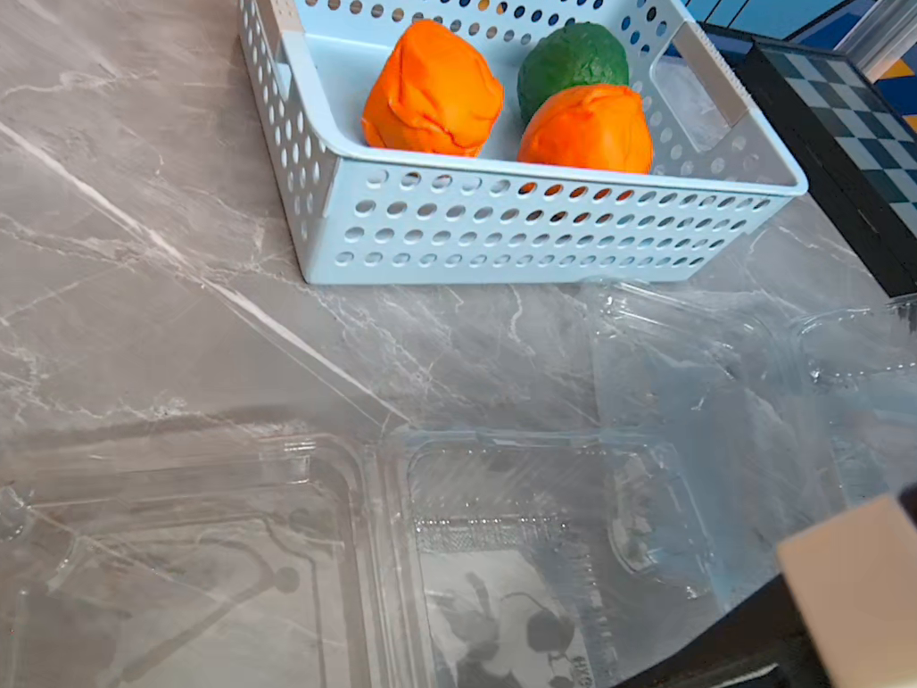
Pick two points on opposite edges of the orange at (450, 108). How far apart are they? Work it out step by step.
Real size: about 6.5 cm
Opposite edges: (381, 72), (490, 129)
Size in the image = sqrt((490 - 381)^2 + (129 - 72)^2) = 123 px
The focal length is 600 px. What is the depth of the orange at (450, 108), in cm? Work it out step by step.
Depth = focal length * real size / size in the image = 600 * 6.5 / 123 = 31.7 cm
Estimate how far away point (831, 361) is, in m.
0.419
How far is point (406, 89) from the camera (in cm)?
31.4
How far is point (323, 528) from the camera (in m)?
0.240
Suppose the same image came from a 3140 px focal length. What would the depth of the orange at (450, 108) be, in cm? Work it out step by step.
Depth = focal length * real size / size in the image = 3140 * 6.5 / 123 = 165.9 cm
